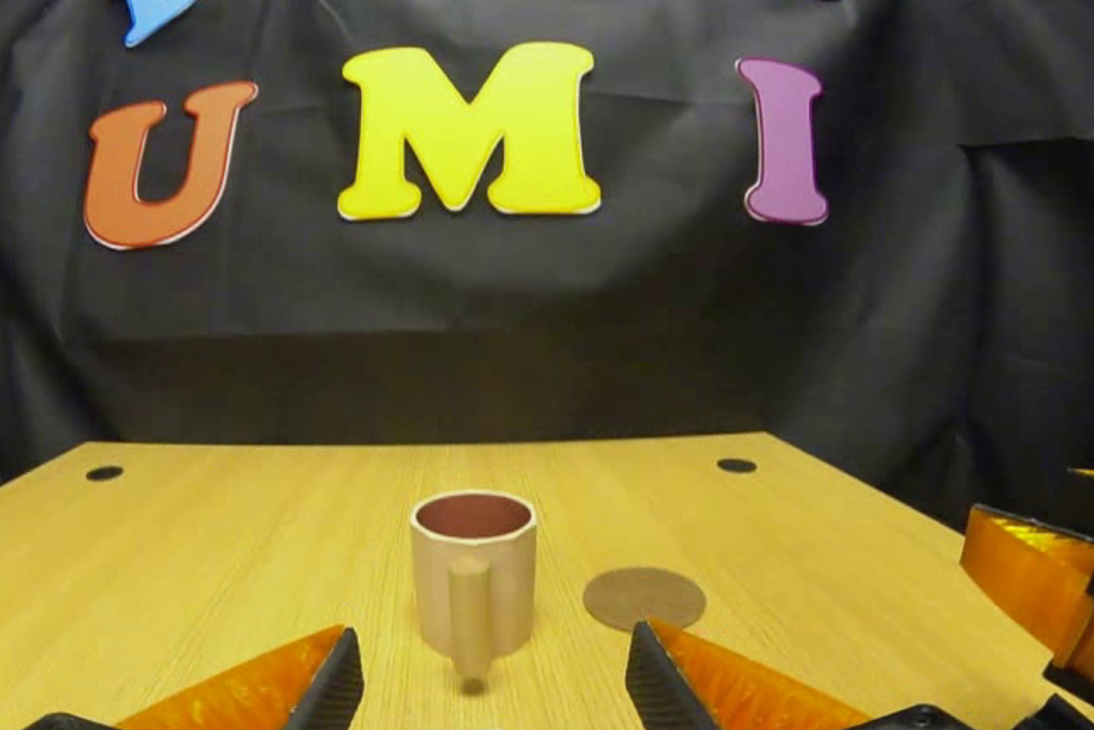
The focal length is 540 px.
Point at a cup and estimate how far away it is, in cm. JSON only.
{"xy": [463, 608], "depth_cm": 25.3}
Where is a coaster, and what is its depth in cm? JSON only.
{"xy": [630, 595], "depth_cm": 35.8}
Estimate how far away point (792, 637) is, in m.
0.290
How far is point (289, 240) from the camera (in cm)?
65.0
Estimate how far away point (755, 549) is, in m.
0.415
